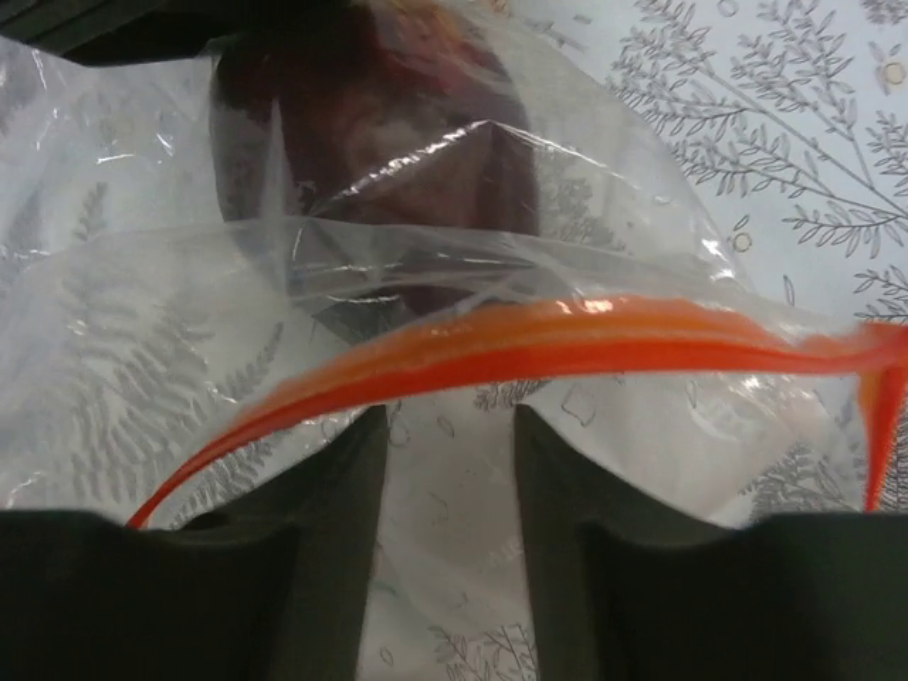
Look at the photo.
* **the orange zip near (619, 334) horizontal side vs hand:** right
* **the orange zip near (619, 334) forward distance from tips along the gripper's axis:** 2.8 cm
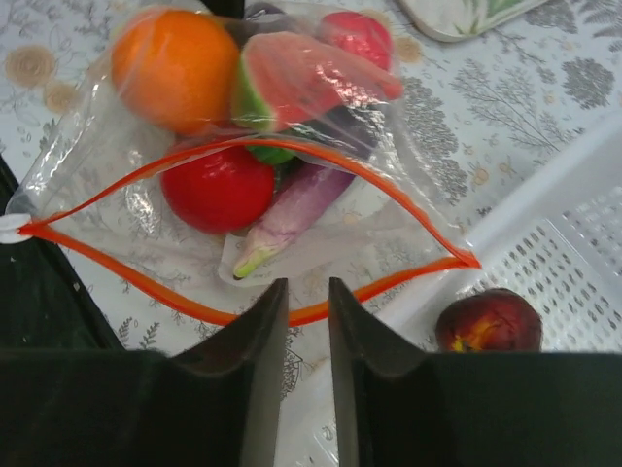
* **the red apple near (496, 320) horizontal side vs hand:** right
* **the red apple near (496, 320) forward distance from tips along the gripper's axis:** 3.4 cm
